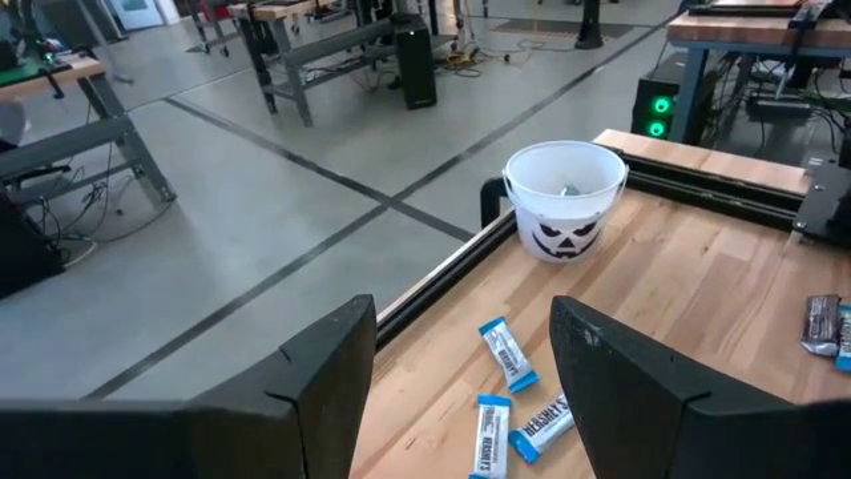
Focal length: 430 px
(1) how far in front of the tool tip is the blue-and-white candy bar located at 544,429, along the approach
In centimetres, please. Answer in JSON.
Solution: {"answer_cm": 22.0}
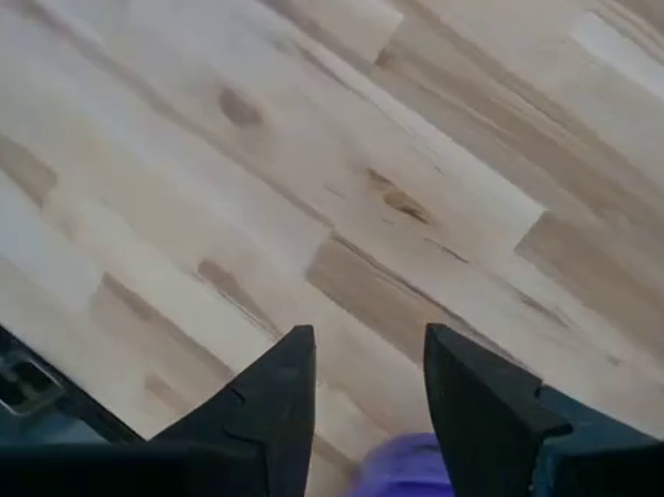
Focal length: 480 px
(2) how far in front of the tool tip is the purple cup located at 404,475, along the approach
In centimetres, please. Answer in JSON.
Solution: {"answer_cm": 11.1}
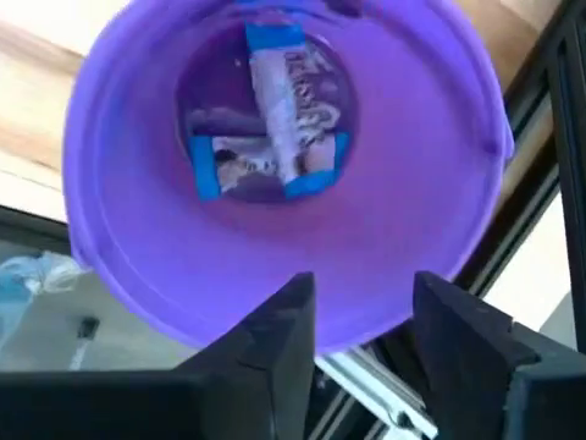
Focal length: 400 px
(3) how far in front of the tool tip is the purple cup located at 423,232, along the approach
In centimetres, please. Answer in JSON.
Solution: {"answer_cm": 7.1}
